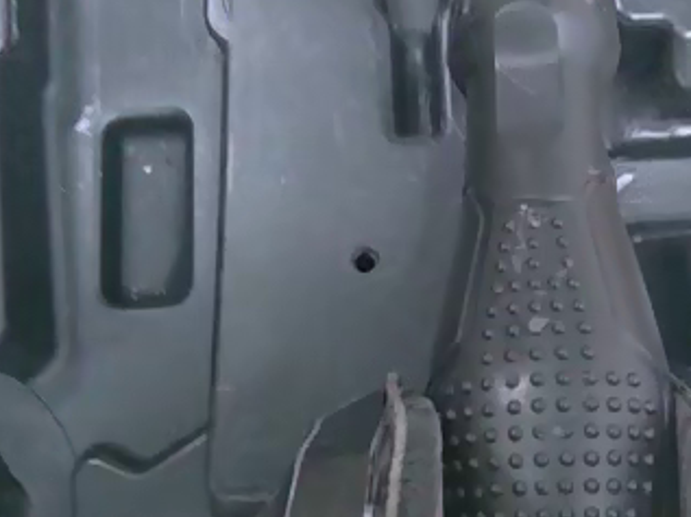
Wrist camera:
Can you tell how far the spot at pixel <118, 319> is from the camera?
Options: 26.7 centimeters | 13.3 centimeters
13.3 centimeters
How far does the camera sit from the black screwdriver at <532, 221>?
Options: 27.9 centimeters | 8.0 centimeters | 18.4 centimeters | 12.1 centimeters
8.0 centimeters
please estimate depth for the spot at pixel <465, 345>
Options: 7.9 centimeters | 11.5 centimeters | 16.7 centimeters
7.9 centimeters
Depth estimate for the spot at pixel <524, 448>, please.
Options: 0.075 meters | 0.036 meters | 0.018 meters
0.075 meters
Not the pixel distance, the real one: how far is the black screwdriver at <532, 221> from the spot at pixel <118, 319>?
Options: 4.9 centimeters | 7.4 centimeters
7.4 centimeters
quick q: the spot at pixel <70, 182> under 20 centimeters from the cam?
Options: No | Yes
Yes
